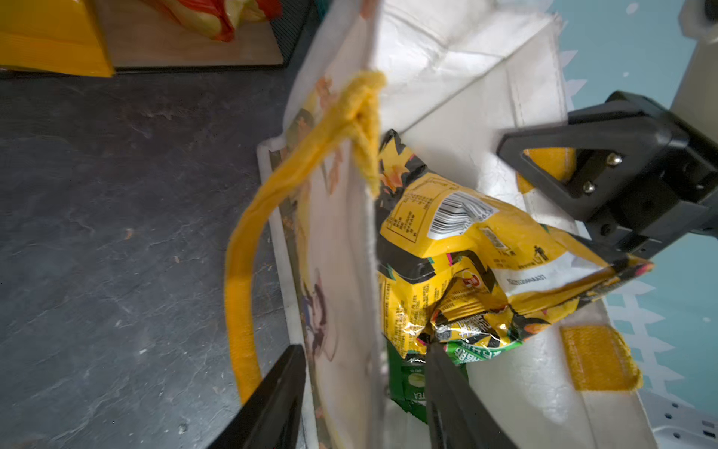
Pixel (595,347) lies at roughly 16.9 cm from the camera.
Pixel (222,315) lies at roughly 23.5 cm from the camera.
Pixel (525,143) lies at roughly 17.2 cm from the camera.
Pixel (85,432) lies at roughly 17.9 cm from the camera.
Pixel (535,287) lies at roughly 13.6 cm from the camera.
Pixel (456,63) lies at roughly 16.7 cm from the camera.
